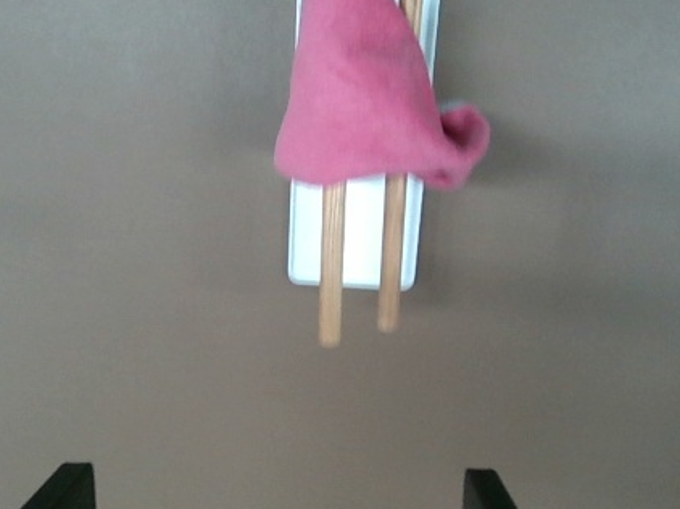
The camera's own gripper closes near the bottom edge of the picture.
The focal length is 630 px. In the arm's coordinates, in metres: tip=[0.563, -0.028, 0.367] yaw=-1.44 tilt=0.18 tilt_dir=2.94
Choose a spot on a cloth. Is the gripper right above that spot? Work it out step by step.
Cloth: at (363, 82)
Spot straight below the gripper: (326, 269)
Gap right in the image ≈ 0.023 m
Gap up in the image ≈ 0.112 m
Image right, in the arm's axes = (cos(yaw), sin(yaw)) = (cos(-1.44), sin(-1.44)) = (0.130, -0.991)
Image up, in the arm's axes = (-sin(yaw), cos(yaw)) = (0.991, 0.130)
Move = gap right · image right + gap up · image up = 0.023 · (0.130, -0.991) + 0.112 · (0.991, 0.130) = (0.114, -0.008) m
New position = tip + move = (0.563, -0.028) + (0.114, -0.008) = (0.677, -0.036) m
Length of the move = √(0.114² + (-0.008)²) = 0.114 m
Lined up (within 0.02 m)? 0.114 ≥ 0.02, so no
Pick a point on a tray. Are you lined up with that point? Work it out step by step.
Tray: at (360, 218)
Spot straight below the gripper: (326, 269)
Gap right in the image ≈ 0.022 m
Gap up in the image ≈ 0.010 m
Image right, in the arm's axes = (cos(yaw), sin(yaw)) = (cos(-1.44), sin(-1.44)) = (0.130, -0.991)
Image up, in the arm's axes = (-sin(yaw), cos(yaw)) = (0.991, 0.130)
Move = gap right · image right + gap up · image up = 0.022 · (0.130, -0.991) + 0.010 · (0.991, 0.130) = (0.013, -0.021) m
New position = tip + move = (0.563, -0.028) + (0.013, -0.021) = (0.576, -0.049) m
Length of the move = √(0.013² + (-0.021)²) = 0.025 m
Lined up (within 0.02 m)? 0.025 ≥ 0.02, so no
